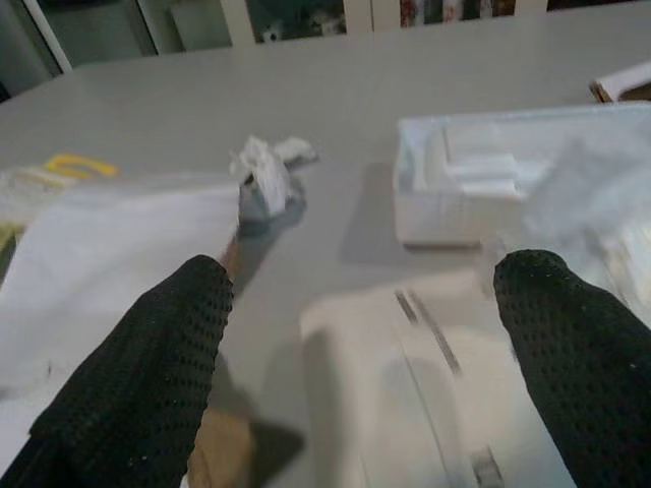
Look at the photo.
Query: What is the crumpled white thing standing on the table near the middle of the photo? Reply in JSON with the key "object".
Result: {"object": "crumpled tissue"}
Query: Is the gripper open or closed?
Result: Open
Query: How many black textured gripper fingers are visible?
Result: Two
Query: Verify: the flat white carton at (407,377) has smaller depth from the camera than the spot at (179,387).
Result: no
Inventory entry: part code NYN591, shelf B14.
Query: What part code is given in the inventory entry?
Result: NYN591
